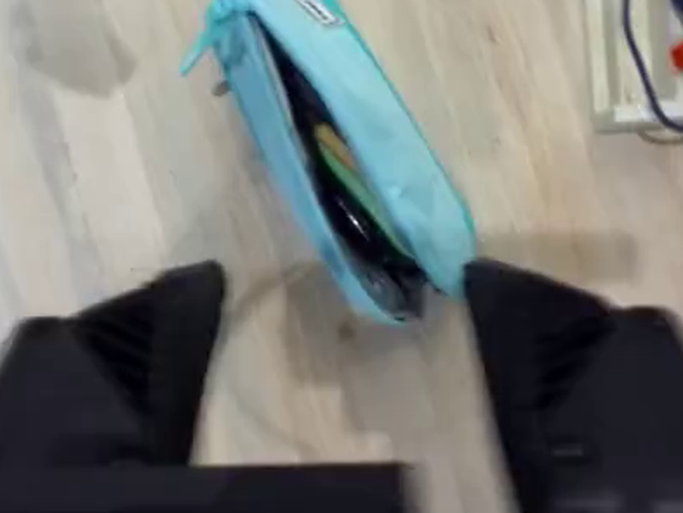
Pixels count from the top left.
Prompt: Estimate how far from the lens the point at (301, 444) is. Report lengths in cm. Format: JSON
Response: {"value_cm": 41.5}

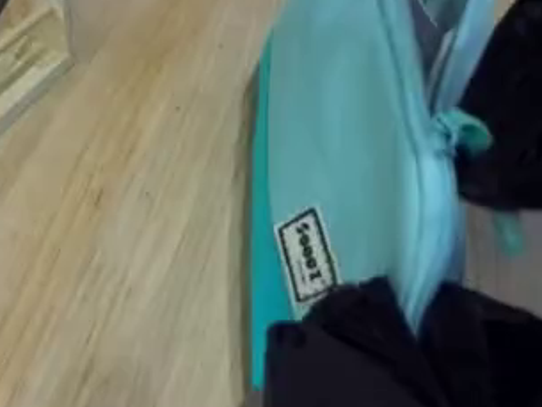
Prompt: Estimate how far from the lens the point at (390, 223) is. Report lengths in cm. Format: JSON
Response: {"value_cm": 20.5}

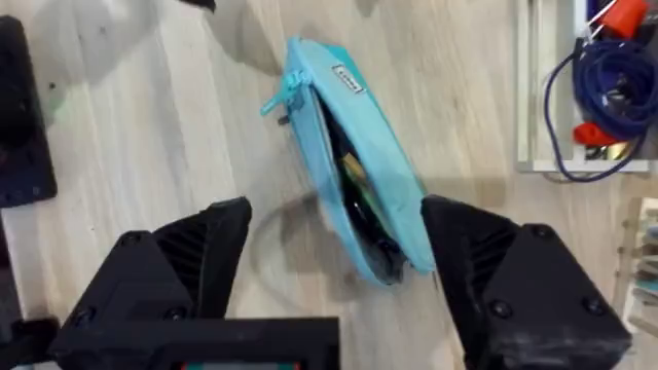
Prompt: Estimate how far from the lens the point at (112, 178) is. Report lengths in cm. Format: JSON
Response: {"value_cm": 40.3}

